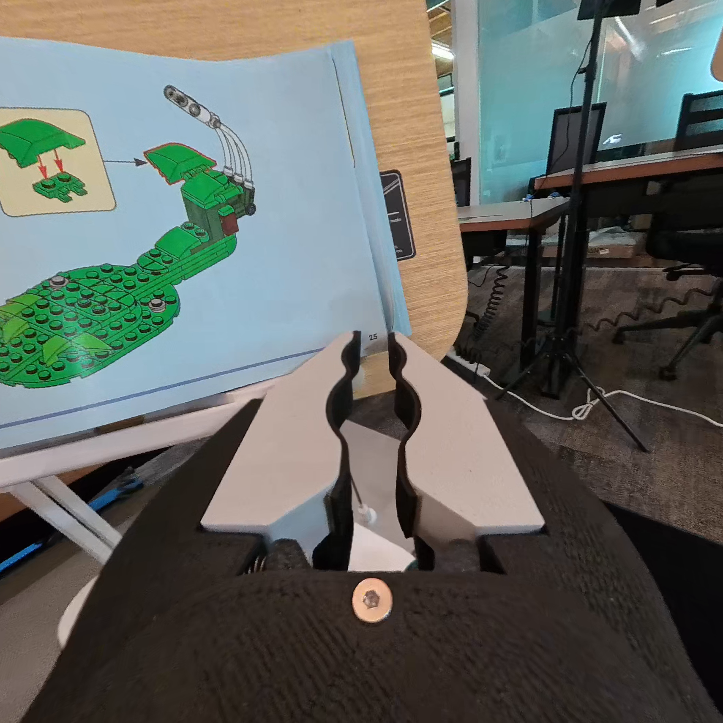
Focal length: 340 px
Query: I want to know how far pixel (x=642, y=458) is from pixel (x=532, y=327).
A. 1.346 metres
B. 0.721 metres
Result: B. 0.721 metres
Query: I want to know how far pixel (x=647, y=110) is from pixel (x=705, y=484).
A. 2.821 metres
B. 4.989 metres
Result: A. 2.821 metres
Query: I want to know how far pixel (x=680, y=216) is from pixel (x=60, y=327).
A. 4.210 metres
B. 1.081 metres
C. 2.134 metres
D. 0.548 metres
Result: C. 2.134 metres
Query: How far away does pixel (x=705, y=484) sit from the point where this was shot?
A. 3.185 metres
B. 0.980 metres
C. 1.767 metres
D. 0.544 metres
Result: B. 0.980 metres
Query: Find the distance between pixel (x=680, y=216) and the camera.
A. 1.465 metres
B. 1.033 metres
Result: A. 1.465 metres
